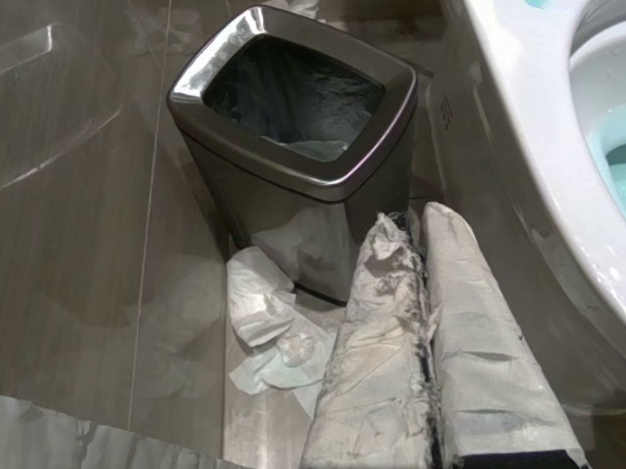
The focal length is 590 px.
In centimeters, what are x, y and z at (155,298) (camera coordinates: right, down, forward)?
(-14.0, 5.8, 54.4)

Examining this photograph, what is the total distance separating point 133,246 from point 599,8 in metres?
0.434

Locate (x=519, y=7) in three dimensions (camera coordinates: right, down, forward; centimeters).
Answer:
(16.4, -17.9, 45.5)

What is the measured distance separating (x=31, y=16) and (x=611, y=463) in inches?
27.93

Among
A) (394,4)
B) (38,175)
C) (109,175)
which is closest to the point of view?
(38,175)

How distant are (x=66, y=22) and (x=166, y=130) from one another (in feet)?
0.726

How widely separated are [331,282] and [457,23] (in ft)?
1.183

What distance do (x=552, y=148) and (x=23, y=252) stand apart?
1.103 feet

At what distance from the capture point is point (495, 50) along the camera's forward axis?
17.30 inches

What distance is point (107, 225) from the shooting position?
0.459 meters

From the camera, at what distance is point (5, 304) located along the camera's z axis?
0.319 meters

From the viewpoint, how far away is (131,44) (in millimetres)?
561

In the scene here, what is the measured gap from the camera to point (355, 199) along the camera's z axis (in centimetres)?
57.2

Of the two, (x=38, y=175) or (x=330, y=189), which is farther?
(x=330, y=189)

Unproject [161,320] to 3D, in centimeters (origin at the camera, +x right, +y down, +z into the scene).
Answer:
(-13.7, 7.9, 55.3)

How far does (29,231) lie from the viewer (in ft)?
1.148

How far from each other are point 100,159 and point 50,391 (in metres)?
0.184

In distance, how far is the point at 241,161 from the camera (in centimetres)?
57.5

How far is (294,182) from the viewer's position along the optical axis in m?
0.554

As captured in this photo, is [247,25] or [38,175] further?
[247,25]

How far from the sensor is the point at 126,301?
1.568 feet

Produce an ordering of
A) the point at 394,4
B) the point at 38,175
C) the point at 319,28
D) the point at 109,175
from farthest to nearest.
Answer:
the point at 394,4, the point at 319,28, the point at 109,175, the point at 38,175
